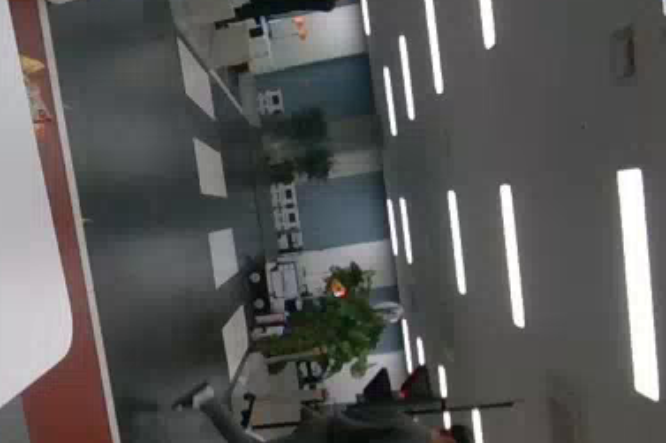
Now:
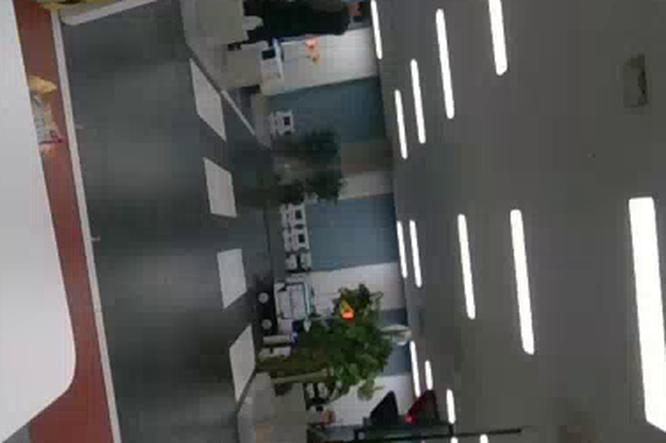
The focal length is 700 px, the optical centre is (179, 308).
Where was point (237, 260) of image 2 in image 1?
[228, 240]
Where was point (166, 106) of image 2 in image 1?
[155, 86]
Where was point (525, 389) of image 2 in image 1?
[516, 362]
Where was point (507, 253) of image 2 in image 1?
[497, 228]
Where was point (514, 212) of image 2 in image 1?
[504, 186]
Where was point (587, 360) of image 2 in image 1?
[577, 333]
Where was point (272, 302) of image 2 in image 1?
[264, 282]
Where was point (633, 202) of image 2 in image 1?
[620, 173]
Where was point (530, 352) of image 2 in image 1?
[521, 325]
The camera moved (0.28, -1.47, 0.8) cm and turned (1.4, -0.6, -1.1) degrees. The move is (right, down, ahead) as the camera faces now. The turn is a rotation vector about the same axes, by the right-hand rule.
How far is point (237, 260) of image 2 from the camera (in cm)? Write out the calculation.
Match in image 1: (228, 240)
Lens distortion: small
Corrected for the turn = (228, 240) rotated by (-1.4, 0.6, 1.1) degrees = (236, 258)
Parallax in y = 258 - 260 = -2 px, too small to triangulate
Depth by eye: about 811.3 cm
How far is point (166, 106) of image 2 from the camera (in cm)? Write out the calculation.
Match in image 1: (155, 86)
Lens distortion: small
Corrected for the turn = (155, 86) rotated by (-1.4, 0.6, 1.1) degrees = (167, 104)
Parallax in y = 104 - 106 = -2 px, too small to triangulate
Depth by eye: about 526.2 cm
